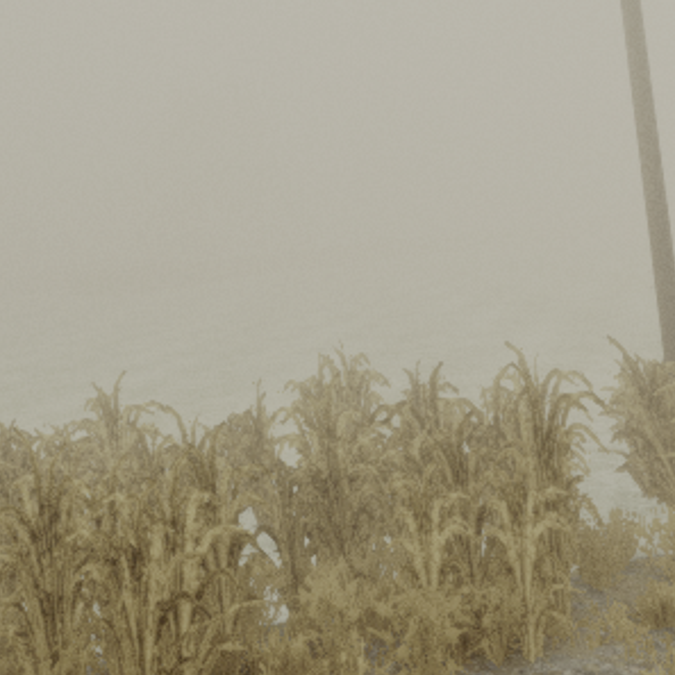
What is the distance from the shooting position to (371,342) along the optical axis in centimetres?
2352

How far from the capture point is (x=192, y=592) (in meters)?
4.84

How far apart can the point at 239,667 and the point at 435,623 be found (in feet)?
4.40

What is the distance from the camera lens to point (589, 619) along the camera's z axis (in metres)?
5.81

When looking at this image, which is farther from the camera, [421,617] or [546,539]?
[546,539]

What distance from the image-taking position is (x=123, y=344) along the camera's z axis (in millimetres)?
28851

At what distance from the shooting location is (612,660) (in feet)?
17.4

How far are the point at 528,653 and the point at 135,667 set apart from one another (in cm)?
262

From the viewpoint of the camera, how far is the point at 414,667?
5.41 meters

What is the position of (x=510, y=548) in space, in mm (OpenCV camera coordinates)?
(1165, 1393, 5256)

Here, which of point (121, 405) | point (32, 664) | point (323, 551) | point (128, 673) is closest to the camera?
point (128, 673)

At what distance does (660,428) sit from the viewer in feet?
25.3

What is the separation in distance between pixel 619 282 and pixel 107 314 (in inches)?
1037

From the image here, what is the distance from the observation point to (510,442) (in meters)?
6.01

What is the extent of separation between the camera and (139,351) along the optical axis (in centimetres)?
2671

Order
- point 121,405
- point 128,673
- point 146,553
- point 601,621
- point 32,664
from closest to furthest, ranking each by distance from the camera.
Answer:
point 128,673 → point 146,553 → point 32,664 → point 601,621 → point 121,405

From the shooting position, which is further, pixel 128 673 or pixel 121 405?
pixel 121 405

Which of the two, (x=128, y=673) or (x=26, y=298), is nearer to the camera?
(x=128, y=673)

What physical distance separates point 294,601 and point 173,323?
2810cm

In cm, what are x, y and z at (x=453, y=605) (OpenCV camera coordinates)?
(74, 169, 504)
